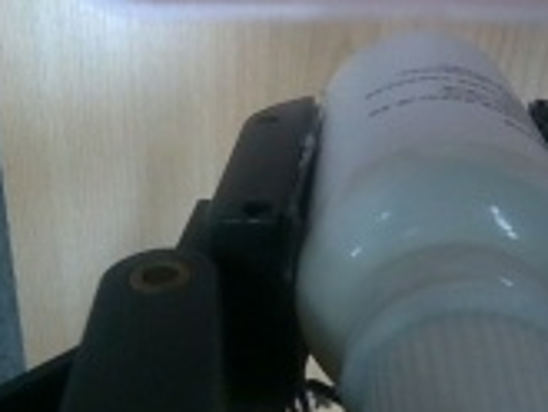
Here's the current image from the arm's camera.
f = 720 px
farther from viewpoint pixel column 68, row 88 vs pixel column 383, row 257 ... pixel column 68, row 88
depth at the bottle at column 446, row 214 (centimetres) ... 7.0
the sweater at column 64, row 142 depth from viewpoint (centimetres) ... no sweater visible
extra depth of pixel column 171, row 161 over pixel column 386, row 294 (centimetres) ... 20.8
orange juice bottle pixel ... no orange juice bottle in this image
